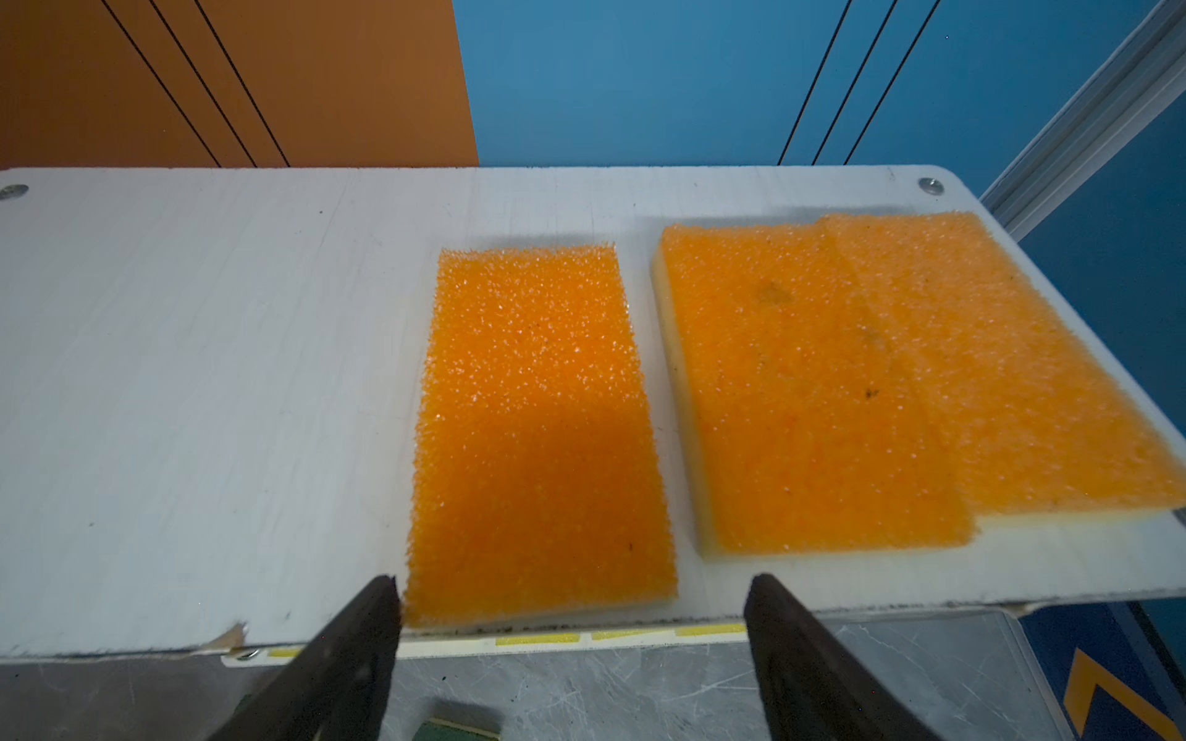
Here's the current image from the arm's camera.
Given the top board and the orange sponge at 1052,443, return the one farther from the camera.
The top board.
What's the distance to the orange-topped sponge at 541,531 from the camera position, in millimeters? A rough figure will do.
106 mm.
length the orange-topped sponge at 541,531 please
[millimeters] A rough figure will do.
112 mm.
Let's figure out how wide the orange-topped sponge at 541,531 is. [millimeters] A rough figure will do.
67 mm.
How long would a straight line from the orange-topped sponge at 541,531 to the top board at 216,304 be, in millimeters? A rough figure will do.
162 mm.
